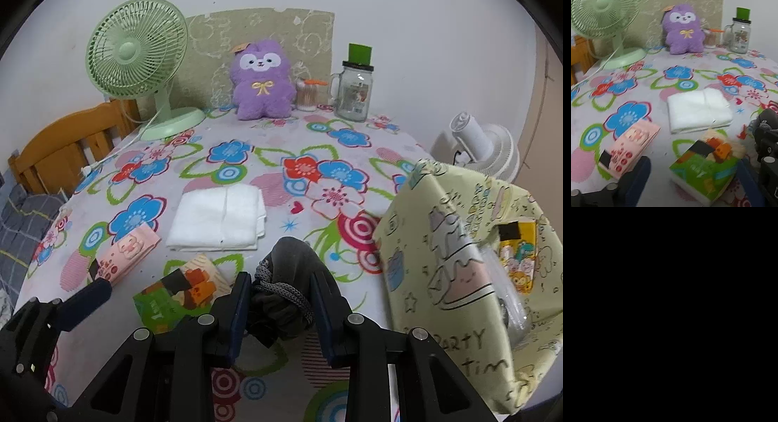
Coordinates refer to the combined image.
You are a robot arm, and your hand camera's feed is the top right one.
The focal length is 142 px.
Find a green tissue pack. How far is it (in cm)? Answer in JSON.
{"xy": [705, 168], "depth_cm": 12.9}
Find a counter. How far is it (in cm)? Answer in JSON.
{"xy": [649, 149], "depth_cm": 17.2}
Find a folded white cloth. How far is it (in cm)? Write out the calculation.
Location: (699, 109)
Edge pixels: (668, 115), (729, 104)
Apparent size = √((729 − 668)² + (115 − 104)²) = 62 px
True size ≈ 9.1 cm
Distance from the camera = focal length × true size ÷ apparent size = 142 × 9.1 ÷ 62 = 20.8 cm
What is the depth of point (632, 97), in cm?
25.2
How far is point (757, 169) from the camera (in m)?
0.152
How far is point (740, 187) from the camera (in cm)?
13.8
